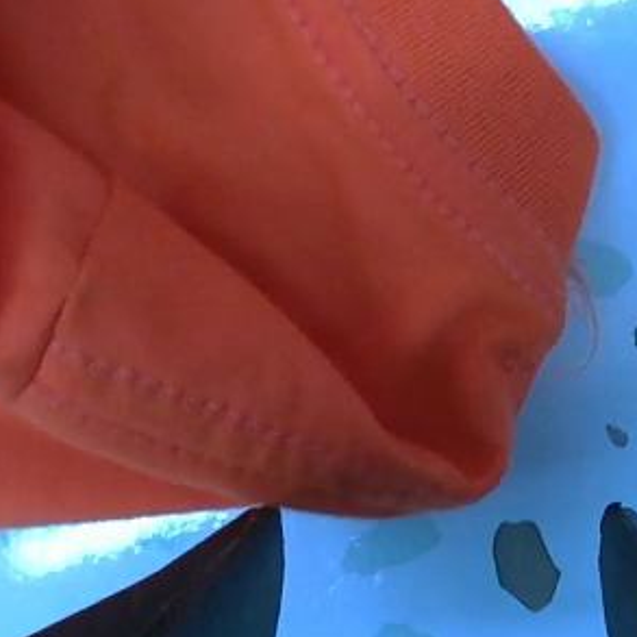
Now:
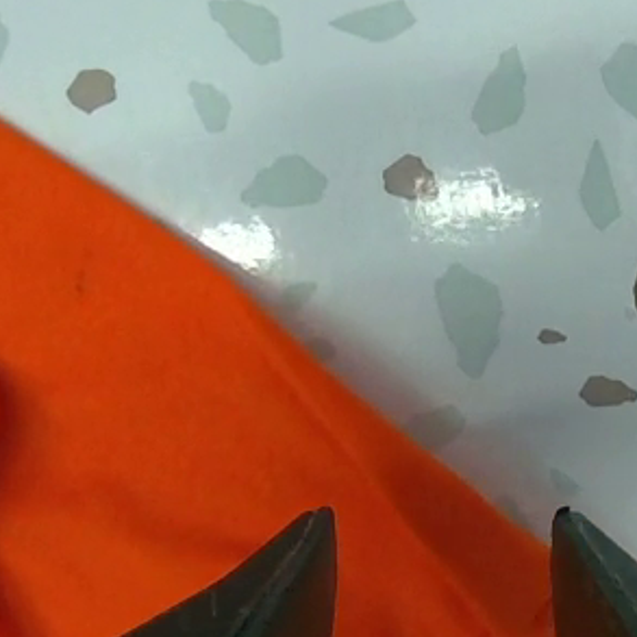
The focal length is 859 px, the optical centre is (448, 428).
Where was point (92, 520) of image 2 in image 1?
out of view
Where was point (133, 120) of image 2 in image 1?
out of view
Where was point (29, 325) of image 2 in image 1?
out of view
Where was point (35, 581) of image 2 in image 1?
out of view
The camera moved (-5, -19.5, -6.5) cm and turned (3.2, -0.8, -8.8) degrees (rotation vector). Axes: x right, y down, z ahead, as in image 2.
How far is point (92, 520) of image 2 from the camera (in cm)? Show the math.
Match in image 1: out of view, so can't triangulate
Estimated depth: about 18.9 cm
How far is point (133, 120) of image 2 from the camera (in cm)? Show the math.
Match in image 1: out of view, so can't triangulate
Estimated depth: about 16.7 cm
